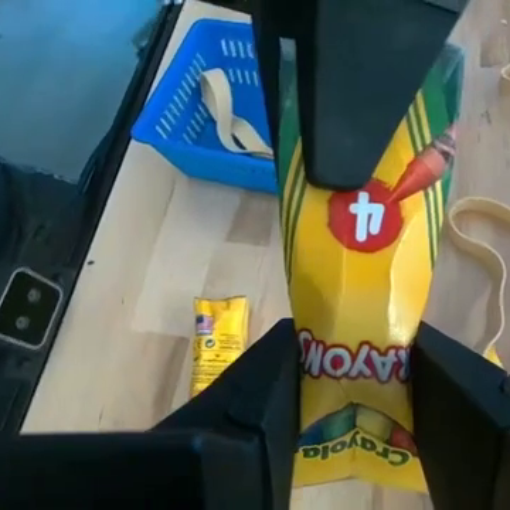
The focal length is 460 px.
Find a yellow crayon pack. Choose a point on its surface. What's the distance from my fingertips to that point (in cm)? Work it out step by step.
Where the fingertips would meet: at (358, 332), depth ≈ 10.9 cm
Yellow crayon pack: at (357, 261), depth ≈ 8.8 cm
Forward = object depth - fingertip depth = 8.8 - 10.9 = -2.1 cm
Right of the fingertips ≈ -0.2 cm
Down from the fingertips ≈ -1.7 cm
Straight-line distance = √(forward² + right² + down²) = √((-2.1)² + (-0.2)² + (-1.7)²) = 2.7 cm
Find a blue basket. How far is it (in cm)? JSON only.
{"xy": [176, 125], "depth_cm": 33.2}
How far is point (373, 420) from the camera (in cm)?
9.3
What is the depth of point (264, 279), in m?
0.31
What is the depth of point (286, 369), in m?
0.08
